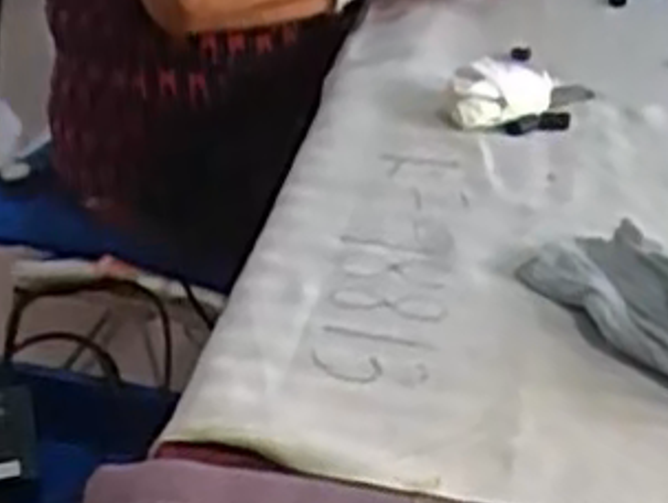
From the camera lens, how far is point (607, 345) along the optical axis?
0.655m

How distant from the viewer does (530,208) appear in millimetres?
769

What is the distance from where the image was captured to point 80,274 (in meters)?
1.125

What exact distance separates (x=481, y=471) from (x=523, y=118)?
350mm

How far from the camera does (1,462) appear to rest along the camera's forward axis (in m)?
0.977

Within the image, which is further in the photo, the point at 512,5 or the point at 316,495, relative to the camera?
the point at 512,5

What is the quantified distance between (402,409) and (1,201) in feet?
2.304

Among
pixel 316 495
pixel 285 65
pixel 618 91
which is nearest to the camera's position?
pixel 316 495

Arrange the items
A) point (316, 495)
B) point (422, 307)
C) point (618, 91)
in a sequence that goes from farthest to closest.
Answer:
point (618, 91), point (422, 307), point (316, 495)

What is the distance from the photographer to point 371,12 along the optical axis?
1047 millimetres

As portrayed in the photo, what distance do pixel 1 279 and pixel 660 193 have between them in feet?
1.904

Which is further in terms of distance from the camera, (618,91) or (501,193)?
(618,91)

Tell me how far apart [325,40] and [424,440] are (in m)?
0.509

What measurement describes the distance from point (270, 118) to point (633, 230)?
0.479m

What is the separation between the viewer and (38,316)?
1.120m

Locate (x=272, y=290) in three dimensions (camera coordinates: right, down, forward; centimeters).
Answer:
(-3.1, 2.0, 67.8)

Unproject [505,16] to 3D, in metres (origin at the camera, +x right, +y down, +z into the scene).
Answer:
(0.142, -0.194, 1.098)

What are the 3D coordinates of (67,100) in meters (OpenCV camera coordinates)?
(-0.220, -0.125, 1.112)

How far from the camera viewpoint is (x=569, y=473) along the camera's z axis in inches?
22.39

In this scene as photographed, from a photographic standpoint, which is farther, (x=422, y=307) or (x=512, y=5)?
(x=512, y=5)

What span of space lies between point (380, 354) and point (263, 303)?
0.221ft

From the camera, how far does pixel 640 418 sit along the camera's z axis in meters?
0.600

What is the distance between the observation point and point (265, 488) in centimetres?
54.8
